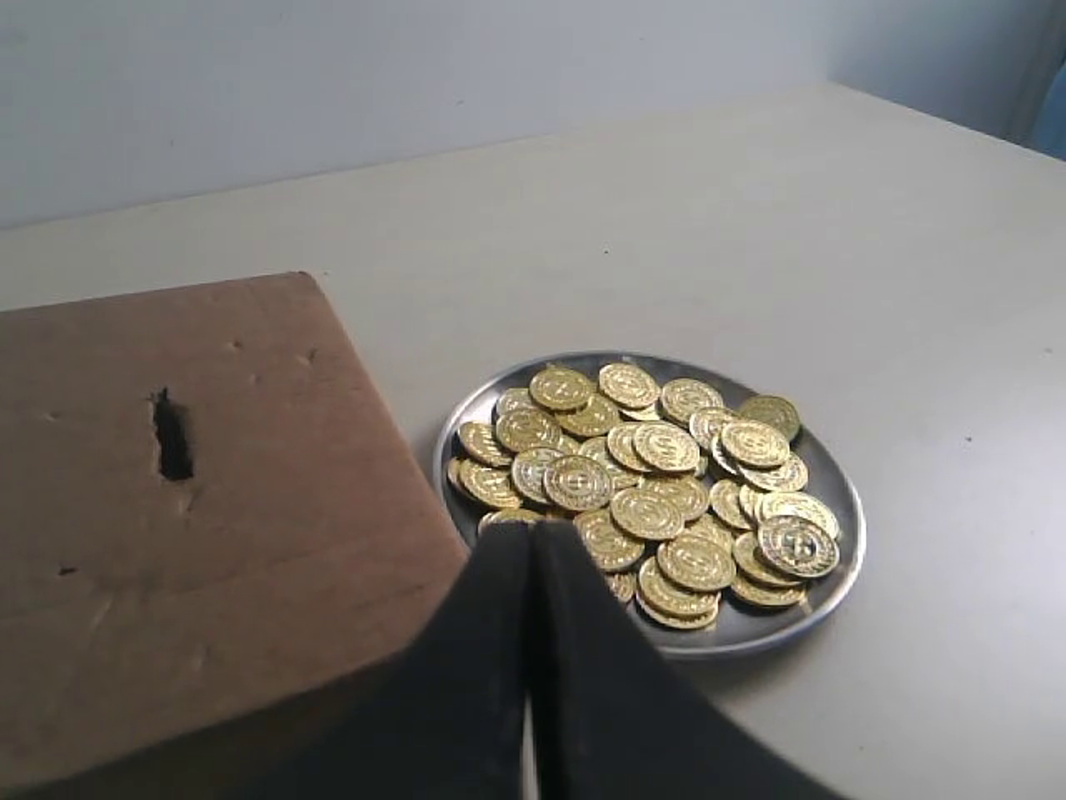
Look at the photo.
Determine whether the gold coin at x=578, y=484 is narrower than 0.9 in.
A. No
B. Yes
A
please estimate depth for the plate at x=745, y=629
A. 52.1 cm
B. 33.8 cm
B
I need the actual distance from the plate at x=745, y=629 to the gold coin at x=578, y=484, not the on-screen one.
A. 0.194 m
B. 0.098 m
B
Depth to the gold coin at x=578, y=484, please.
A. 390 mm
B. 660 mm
A
